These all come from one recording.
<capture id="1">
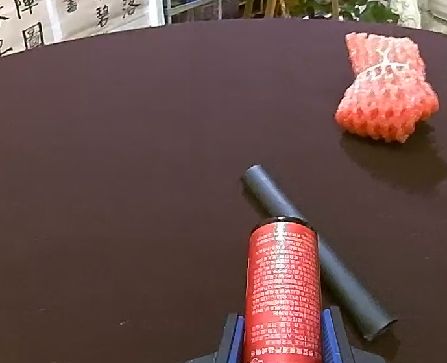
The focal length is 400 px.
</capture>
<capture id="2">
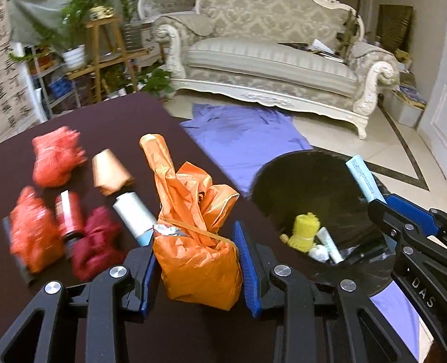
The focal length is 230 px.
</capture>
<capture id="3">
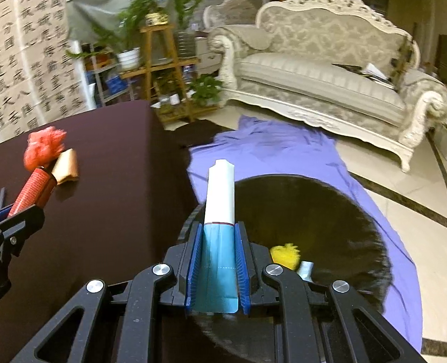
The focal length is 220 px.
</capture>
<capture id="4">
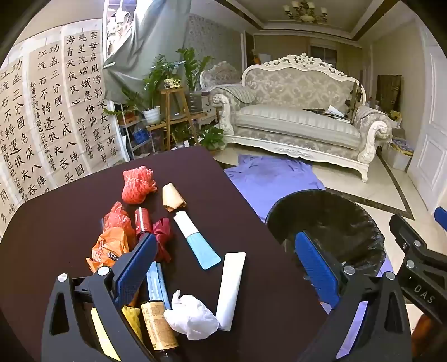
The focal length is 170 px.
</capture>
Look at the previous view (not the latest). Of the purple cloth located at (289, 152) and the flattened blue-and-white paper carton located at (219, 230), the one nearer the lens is the flattened blue-and-white paper carton.
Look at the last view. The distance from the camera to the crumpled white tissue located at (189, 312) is 11 cm.
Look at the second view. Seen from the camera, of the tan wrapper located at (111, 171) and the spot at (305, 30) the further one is the spot at (305, 30).
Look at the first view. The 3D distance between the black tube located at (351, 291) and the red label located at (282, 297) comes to 4 cm.
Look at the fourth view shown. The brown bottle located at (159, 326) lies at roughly 10 cm from the camera.
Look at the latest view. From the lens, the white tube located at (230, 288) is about 15 cm away.
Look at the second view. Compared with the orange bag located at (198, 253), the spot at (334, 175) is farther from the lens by 31 cm.
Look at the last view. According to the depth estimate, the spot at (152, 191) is 29 cm from the camera.
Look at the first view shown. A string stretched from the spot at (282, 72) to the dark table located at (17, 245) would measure 21 cm.
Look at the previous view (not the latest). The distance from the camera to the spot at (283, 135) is 143 cm.
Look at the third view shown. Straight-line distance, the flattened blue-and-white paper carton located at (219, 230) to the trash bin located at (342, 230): 27 cm.
